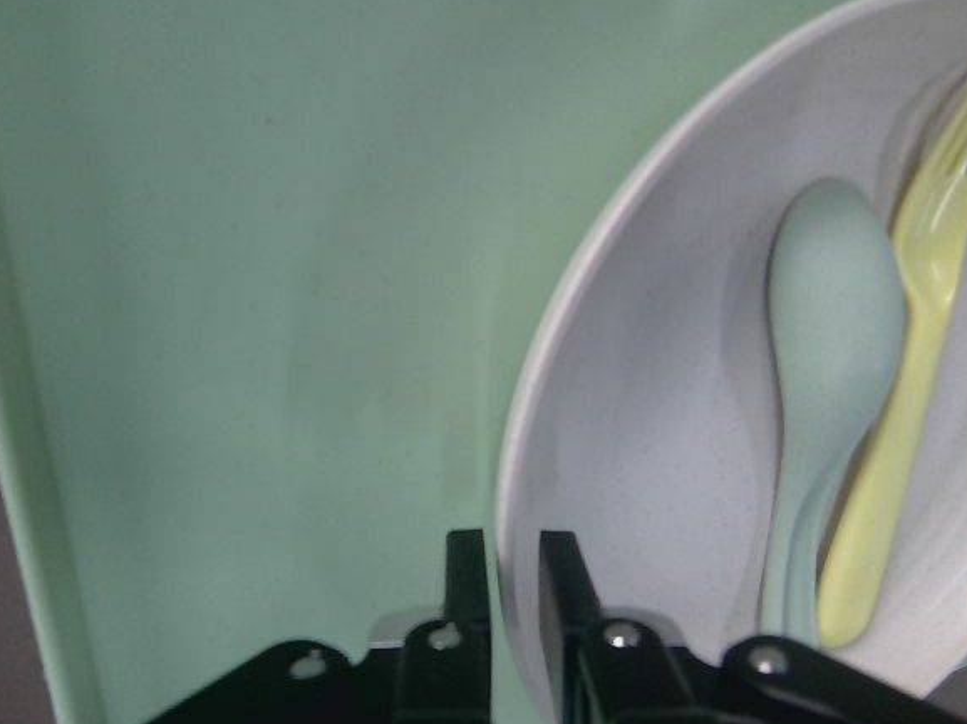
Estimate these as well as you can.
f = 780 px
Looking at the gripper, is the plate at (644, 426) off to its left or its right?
Right, I think.

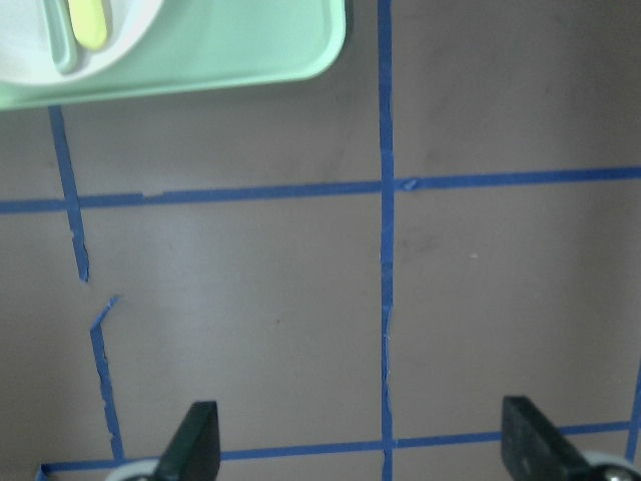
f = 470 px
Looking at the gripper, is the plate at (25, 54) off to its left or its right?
Left, I think.

